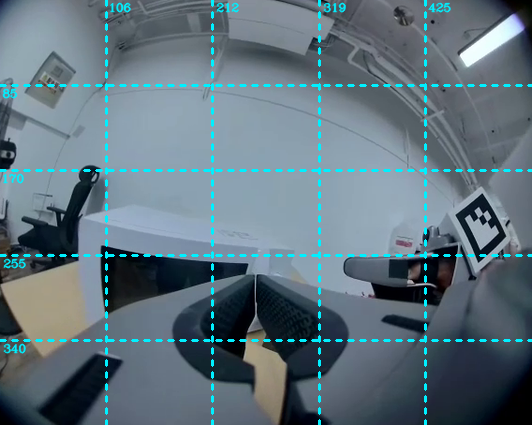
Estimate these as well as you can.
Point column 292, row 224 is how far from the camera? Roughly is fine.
4 feet
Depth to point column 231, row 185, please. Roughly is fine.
4 feet
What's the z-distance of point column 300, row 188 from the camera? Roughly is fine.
4 feet
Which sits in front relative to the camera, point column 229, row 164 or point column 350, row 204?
Point column 229, row 164
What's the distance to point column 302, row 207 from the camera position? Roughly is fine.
4 feet
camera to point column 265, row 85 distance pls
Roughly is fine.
4 feet
